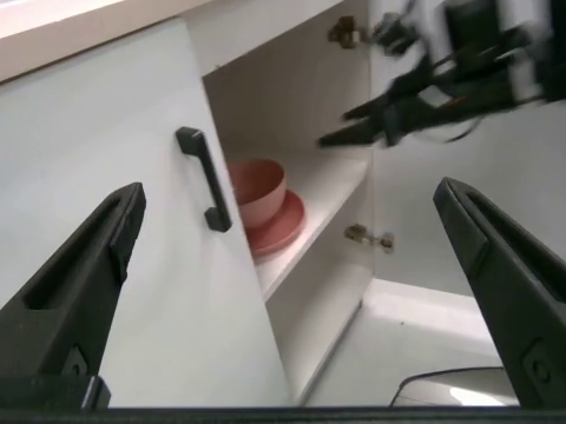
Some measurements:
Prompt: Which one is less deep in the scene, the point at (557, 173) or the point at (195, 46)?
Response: the point at (195, 46)

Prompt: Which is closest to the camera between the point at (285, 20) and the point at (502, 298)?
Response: the point at (502, 298)

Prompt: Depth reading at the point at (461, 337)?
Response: around 0.872 m

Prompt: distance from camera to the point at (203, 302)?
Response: around 0.349 m

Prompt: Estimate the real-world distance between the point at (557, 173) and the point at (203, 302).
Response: around 0.577 m

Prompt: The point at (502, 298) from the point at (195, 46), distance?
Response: around 0.264 m

